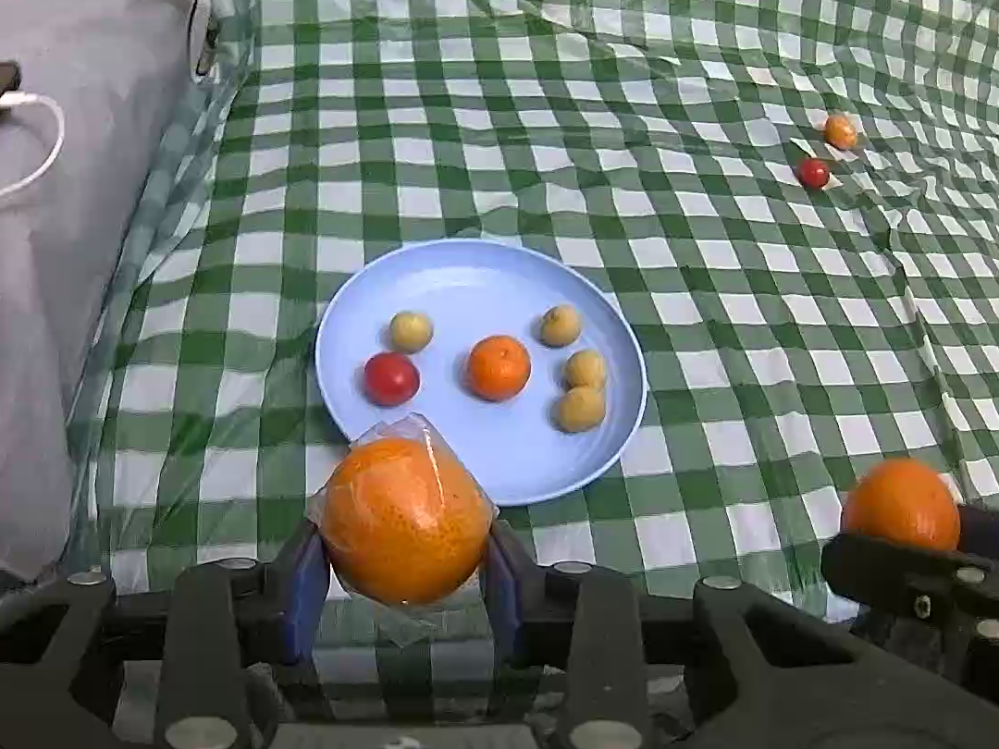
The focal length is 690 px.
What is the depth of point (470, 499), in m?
0.134
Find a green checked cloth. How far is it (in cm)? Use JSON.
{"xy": [562, 4], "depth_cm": 64.3}
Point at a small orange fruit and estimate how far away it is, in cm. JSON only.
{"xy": [901, 500], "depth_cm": 14.1}
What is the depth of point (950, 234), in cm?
53.2
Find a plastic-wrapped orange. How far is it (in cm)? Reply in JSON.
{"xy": [403, 521], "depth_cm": 12.7}
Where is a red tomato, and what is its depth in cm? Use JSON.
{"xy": [392, 379], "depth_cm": 38.2}
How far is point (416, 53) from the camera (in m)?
0.636
